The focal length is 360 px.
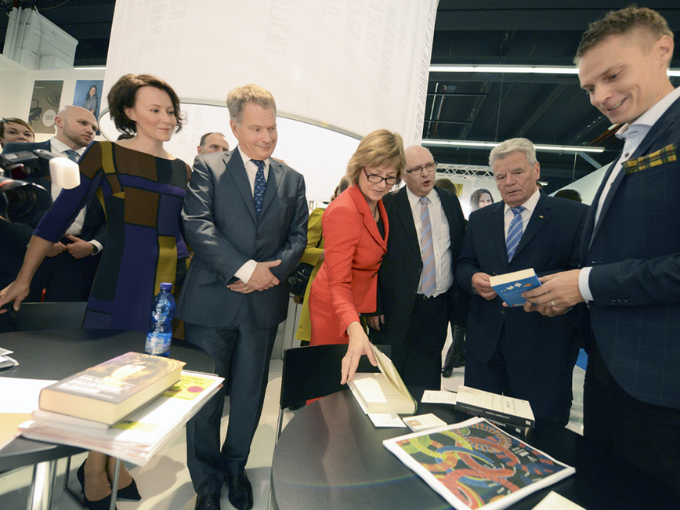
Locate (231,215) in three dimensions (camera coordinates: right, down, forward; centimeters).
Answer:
(-47, -17, 159)

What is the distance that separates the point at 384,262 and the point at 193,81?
1.34 metres

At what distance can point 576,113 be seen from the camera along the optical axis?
901cm

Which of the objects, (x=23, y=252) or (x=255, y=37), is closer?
(x=255, y=37)

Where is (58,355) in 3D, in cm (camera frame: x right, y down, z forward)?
(-80, 29, 106)

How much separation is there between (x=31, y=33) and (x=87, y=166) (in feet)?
23.2

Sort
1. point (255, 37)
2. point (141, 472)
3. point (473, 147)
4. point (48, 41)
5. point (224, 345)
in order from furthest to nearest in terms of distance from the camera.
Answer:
point (473, 147) > point (48, 41) > point (141, 472) > point (224, 345) > point (255, 37)

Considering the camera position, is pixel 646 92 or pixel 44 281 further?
pixel 44 281

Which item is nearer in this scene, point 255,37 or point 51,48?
point 255,37

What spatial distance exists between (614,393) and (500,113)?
1019 cm

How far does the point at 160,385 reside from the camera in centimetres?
76

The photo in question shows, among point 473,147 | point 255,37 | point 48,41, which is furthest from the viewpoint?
point 473,147

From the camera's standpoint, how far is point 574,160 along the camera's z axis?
39.1 ft

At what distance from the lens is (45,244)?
4.96 feet

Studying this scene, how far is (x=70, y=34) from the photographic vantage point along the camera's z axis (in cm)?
739

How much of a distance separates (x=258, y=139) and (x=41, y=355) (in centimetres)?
104

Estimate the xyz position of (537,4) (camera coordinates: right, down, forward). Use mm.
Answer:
(2599, -3302, 4678)

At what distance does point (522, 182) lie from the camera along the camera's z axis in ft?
6.31

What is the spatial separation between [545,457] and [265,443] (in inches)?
76.9

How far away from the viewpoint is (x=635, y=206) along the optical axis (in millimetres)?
1080

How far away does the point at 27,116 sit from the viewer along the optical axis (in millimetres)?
5719

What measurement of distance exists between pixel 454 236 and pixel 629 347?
121 centimetres

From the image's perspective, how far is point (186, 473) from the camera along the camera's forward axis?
6.56 ft
